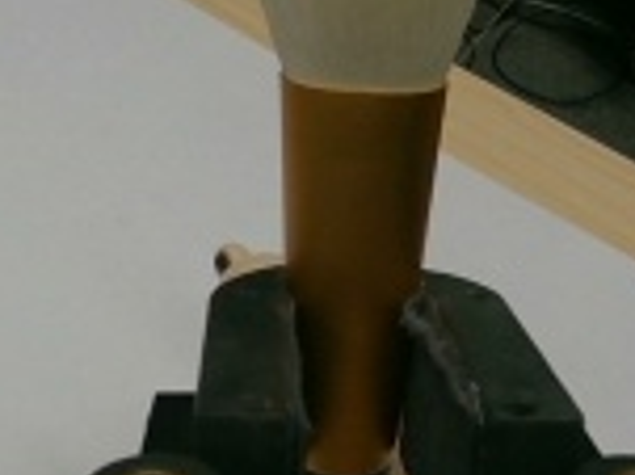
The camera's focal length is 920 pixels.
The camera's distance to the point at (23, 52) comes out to forty-five centimetres.
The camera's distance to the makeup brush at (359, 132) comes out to eight centimetres.
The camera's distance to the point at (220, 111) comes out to forty-three centimetres.
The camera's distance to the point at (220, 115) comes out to forty-three centimetres.
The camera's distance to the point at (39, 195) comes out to thirty-seven centimetres.
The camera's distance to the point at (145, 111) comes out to forty-three centimetres.
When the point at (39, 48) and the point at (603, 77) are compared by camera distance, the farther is the point at (603, 77).
